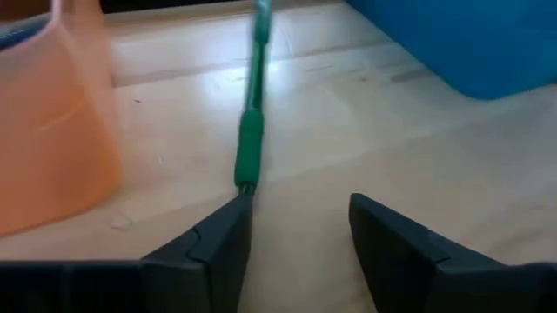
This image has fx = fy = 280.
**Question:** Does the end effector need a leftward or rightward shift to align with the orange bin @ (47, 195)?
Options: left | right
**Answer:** left

